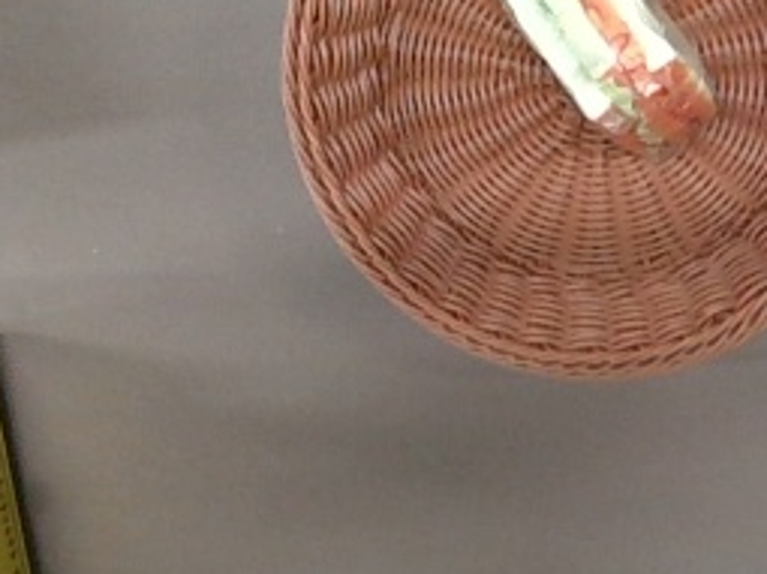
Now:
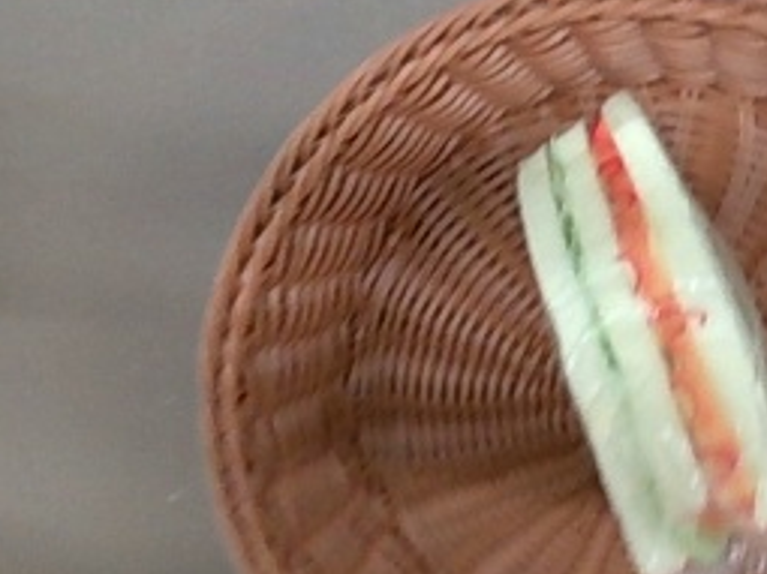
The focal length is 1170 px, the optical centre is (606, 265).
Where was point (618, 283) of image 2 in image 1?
out of view
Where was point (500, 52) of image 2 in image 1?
out of view
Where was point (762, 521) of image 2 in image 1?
[653, 68]
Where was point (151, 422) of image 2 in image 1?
[254, 178]
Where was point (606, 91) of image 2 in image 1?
out of view
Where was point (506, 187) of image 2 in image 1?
out of view
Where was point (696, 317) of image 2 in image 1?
out of view
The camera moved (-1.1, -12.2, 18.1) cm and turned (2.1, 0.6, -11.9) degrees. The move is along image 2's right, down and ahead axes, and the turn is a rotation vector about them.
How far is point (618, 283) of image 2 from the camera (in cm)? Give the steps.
Same point in image 1: out of view, so can't triangulate
Depth ≈ 33.0 cm
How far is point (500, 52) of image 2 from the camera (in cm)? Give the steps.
Same point in image 1: out of view, so can't triangulate
Depth ≈ 35.3 cm
